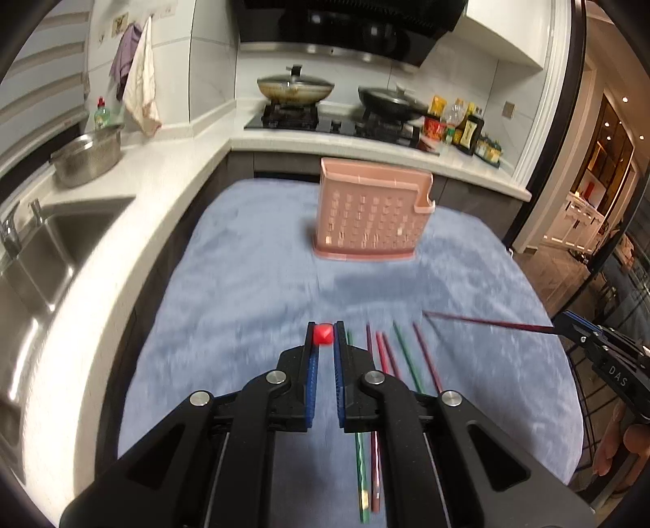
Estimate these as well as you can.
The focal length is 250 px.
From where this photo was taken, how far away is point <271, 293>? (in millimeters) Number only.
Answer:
341
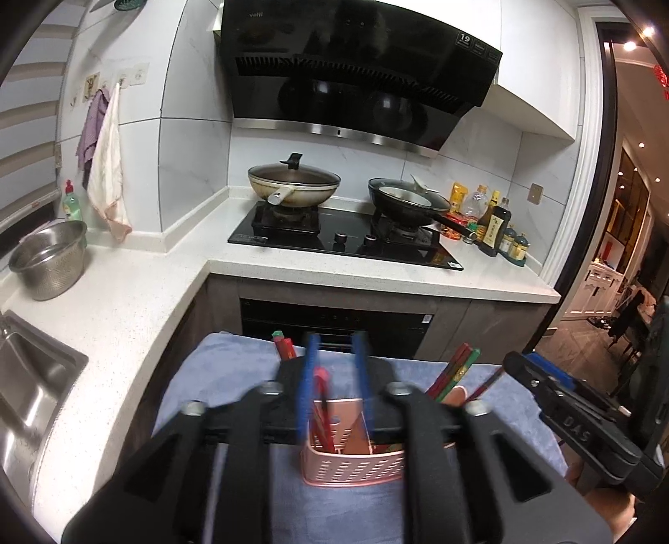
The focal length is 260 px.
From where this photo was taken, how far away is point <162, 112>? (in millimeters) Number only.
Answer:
418
